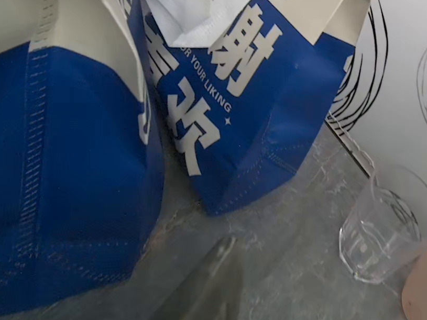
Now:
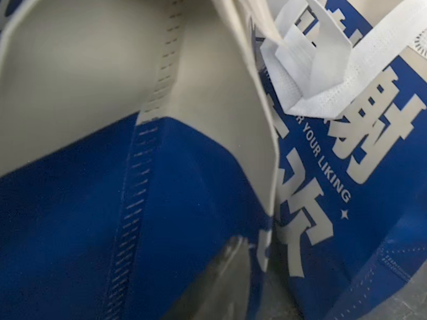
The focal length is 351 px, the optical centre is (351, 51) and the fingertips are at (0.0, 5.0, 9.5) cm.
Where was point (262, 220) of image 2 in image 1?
[139, 110]
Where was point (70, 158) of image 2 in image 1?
out of view
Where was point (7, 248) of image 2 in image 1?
out of view
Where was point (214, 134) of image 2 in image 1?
[95, 56]
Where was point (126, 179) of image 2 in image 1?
[26, 93]
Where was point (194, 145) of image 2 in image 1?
[79, 64]
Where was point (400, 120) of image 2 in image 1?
[264, 44]
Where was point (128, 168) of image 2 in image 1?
[27, 85]
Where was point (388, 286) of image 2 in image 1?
[276, 177]
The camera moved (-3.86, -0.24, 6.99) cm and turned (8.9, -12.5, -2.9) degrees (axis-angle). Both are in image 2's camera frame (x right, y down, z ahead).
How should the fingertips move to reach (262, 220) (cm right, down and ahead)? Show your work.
Same point in image 1: (139, 110)
Lens distortion: small
Corrected for the turn = (139, 110) rotated by (-8.9, 12.5, 2.9) degrees = (224, 151)
Shift in y = 151 − 220 = -69 px
Pixels from centre = 151 − 51 = 100 px
Depth = (focal length × move down − pixels from centre × move ahead) / shift = (351 × (-0.24) − 100 × 6.99) / (-69) = (-84.24 − 699) / (-69) = -783.24 / (-69) = 11.4 cm
Right of the camera ≈ -2.8 cm
Down from the camera ≈ 5.1 cm
From the fingertips = (right, down, depth) − fingertips = (-2.8, 5.1, 11.4) − (0.0, 5.0, 9.5) = (-2.8, 0.1, 1.9) cm
Between the fingers? no
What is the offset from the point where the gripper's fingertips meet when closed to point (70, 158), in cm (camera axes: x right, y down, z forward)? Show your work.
Same point in image 1: out of view, so can't triangulate
Depth ≈ 9.6 cm
Right of the camera ≈ -7.7 cm
Down from the camera ≈ 2.7 cm
From the fingertips = (right, down, depth) − fingertips = (-7.7, 2.7, 9.6) − (0.0, 5.0, 9.5) = (-7.7, -2.3, 0.1) cm
Between the fingers? no
